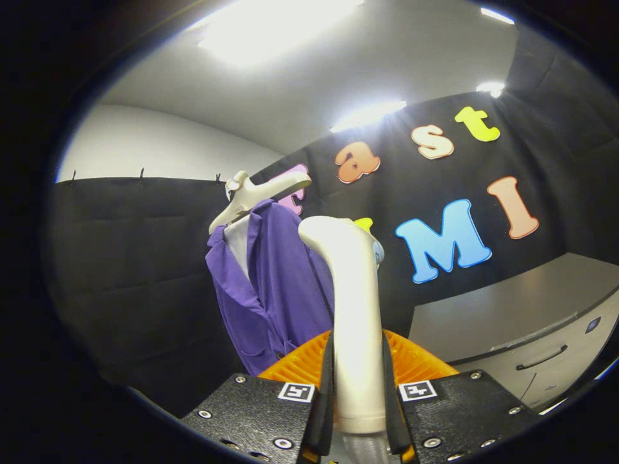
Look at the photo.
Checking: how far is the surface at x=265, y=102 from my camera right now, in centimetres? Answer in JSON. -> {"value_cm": 195.7}
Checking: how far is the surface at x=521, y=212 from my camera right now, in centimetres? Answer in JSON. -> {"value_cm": 50.8}
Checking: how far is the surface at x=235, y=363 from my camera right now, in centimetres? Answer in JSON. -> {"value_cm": 85.0}
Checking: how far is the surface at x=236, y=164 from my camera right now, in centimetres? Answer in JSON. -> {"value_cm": 221.3}
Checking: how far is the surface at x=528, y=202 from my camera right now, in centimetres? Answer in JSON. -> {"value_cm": 48.5}
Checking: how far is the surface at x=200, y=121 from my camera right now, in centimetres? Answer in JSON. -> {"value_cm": 190.2}
